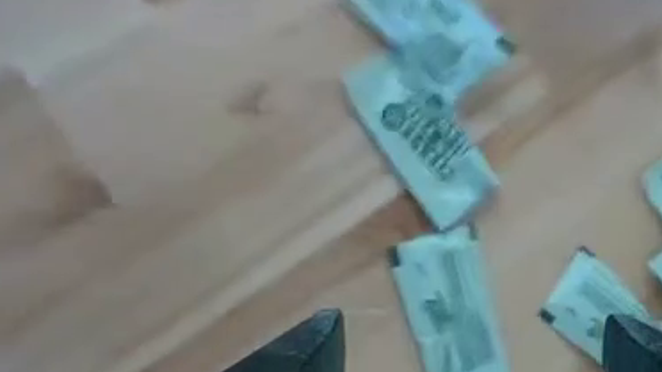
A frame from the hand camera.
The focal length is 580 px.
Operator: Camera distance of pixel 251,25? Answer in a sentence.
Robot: By my estimate, pixel 251,25 is 19.5 centimetres from the camera.
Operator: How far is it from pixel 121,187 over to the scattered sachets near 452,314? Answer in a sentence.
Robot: Measured point to point, pixel 121,187 and the scattered sachets near 452,314 are 11.4 centimetres apart.
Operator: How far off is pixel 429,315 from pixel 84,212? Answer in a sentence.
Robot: In the real scene, pixel 84,212 and pixel 429,315 are separated by 11.2 centimetres, point to point.
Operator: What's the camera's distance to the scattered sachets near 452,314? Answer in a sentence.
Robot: From where the picture was taken, the scattered sachets near 452,314 are about 20.0 centimetres away.
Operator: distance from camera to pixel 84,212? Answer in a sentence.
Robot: Pixel 84,212 appears at a camera distance of 17.8 centimetres.
